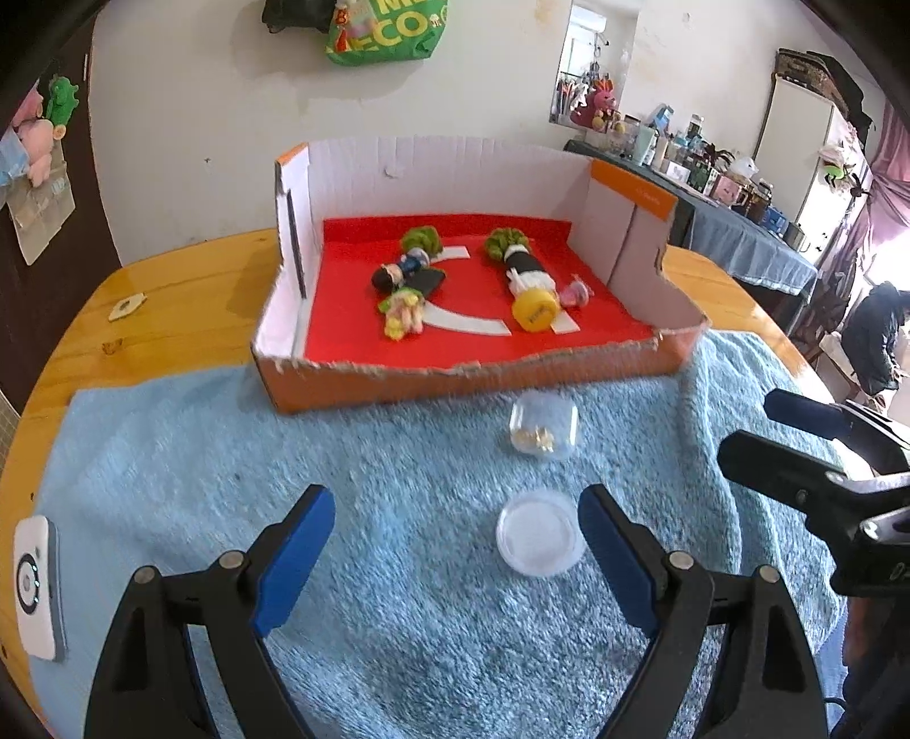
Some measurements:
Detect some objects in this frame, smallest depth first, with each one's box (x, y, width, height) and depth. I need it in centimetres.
blue towel: [31, 333, 810, 406]; 11.6 cm
white plastic lid: [497, 489, 89, 88]; 14.6 cm
cardboard box: [252, 137, 457, 275]; 20.9 cm
small doll figurine: [378, 268, 68, 74]; 21.0 cm
small doll figurine: [485, 228, 76, 105]; 22.2 cm
yellow round cap: [512, 288, 49, 45]; 22.4 cm
small doll figurine: [371, 226, 71, 68]; 27.0 cm

